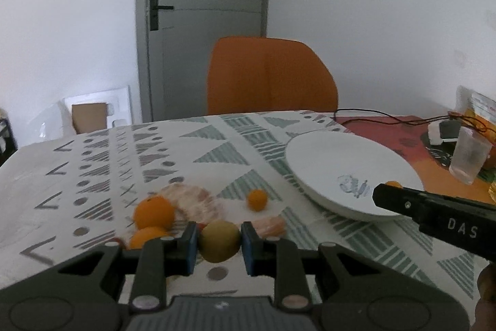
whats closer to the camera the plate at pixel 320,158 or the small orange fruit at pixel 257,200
That would be the small orange fruit.
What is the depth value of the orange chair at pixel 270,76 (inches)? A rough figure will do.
Somewhere near 32 in.
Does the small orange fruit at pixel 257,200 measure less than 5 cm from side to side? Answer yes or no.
Yes.
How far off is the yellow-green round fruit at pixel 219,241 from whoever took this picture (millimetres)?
Approximately 133 mm.
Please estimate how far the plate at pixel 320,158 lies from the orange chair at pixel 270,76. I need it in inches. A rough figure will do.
Approximately 21 in.
